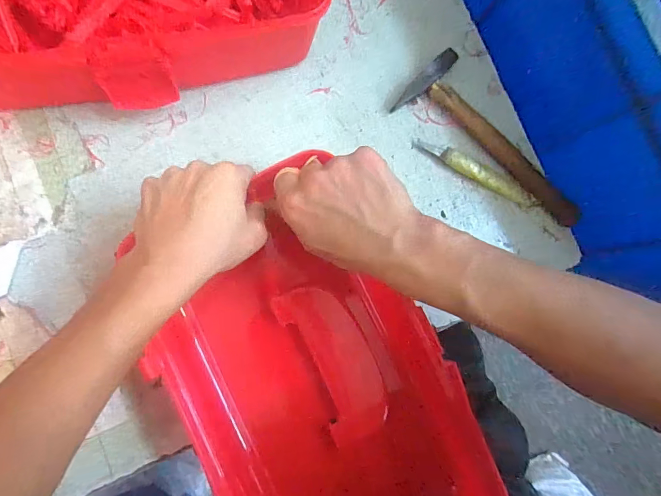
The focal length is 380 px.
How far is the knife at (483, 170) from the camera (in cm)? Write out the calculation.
Edge pixels: (416, 140), (539, 205)
Physical size across the line of sight ≈ 14.8 cm
Size in pixels = sqrt((539 - 416)^2 + (205 - 140)^2) = 139 px
Depth = focal length * physical size / size in pixels = 380 * 14.8 / 139 = 40.5 cm
